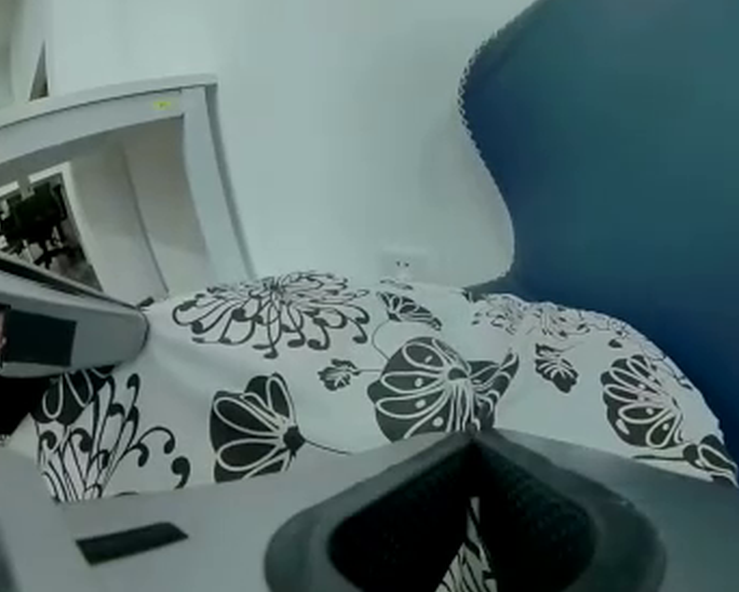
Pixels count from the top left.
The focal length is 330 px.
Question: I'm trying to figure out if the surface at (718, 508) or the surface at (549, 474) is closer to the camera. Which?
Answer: surface at (718, 508)

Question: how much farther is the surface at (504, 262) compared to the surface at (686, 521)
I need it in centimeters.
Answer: 36.1

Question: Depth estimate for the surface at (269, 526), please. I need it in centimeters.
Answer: 6.3

